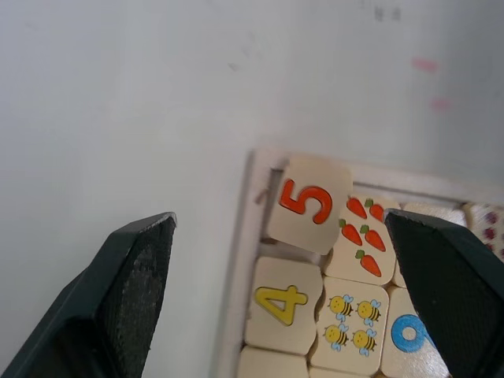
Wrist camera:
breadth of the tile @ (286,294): 1in
